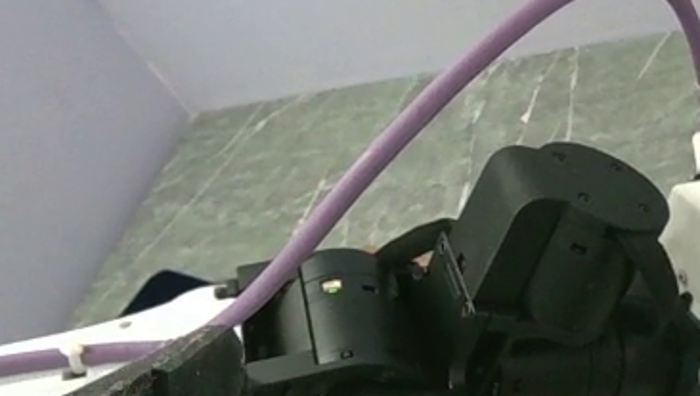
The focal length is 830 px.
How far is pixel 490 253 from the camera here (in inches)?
11.75

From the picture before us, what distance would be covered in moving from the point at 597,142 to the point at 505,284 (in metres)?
0.433

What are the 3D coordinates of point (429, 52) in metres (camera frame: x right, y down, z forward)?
(0.088, -0.155, 0.901)

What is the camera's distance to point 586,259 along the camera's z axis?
294mm

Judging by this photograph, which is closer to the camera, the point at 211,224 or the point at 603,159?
the point at 603,159

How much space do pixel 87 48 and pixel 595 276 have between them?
0.880 m

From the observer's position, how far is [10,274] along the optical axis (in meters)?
0.953

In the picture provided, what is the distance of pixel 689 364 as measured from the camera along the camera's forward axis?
14.17 inches

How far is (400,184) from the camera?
31.87 inches

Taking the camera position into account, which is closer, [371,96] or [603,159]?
[603,159]

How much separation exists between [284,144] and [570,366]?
668mm

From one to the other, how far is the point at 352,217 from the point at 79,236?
1.216 feet

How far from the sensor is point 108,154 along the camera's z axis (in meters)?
1.063

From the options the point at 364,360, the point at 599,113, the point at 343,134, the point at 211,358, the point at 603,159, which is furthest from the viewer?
the point at 343,134

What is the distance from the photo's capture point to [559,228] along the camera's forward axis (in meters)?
0.292

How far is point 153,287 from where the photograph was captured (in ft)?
2.679

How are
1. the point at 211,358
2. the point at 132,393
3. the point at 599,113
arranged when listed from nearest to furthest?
1. the point at 132,393
2. the point at 211,358
3. the point at 599,113

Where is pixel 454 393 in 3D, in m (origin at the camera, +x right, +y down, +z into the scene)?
(0.040, 0.074, 0.311)

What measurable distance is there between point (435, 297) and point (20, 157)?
75.4 centimetres

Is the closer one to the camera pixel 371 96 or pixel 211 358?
pixel 211 358

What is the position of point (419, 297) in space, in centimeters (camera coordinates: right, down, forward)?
(3.0, 4.1, 34.1)

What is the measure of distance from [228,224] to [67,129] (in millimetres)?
239

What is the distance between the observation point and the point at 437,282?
332mm
